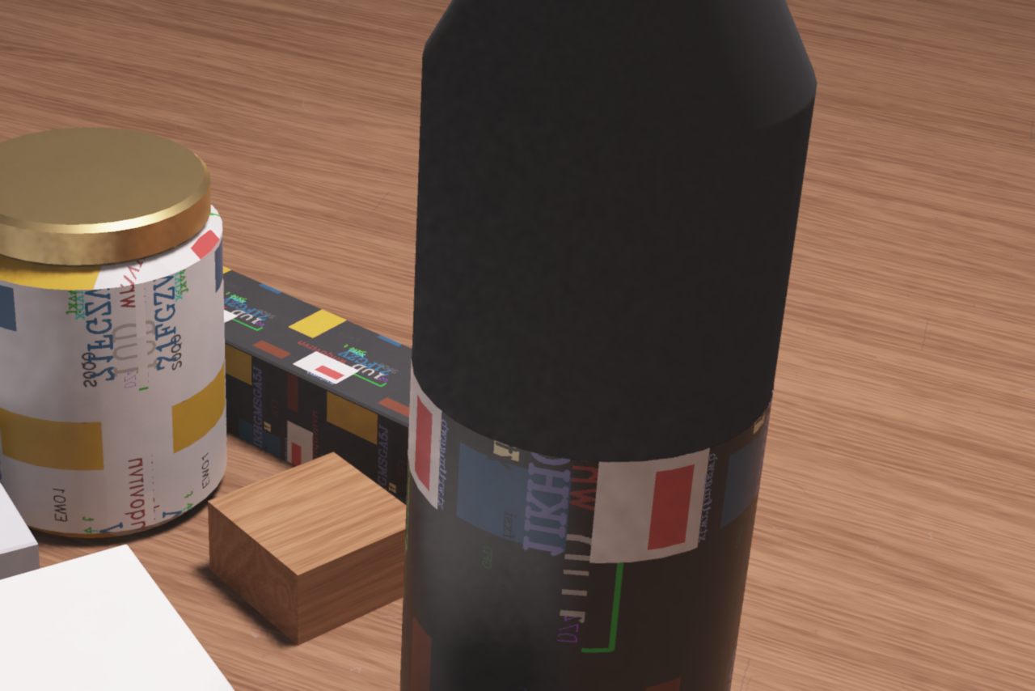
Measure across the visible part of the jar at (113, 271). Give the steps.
Real span ~ 14.0 cm
Edges: (113, 128), (113, 536)
Span in pixels = 536 - 128 = 408 px
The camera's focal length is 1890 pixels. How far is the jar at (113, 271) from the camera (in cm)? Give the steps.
Distance from the camera = focal length * real span / span in pixels = 1890 * 14.0 / 408 = 64.9 cm
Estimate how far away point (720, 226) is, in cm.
39.9
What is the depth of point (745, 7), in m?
0.392
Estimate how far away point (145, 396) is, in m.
0.621
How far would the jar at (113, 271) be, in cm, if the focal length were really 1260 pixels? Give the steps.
Distance from the camera = focal length * real span / span in pixels = 1260 * 14.0 / 408 = 43.2 cm
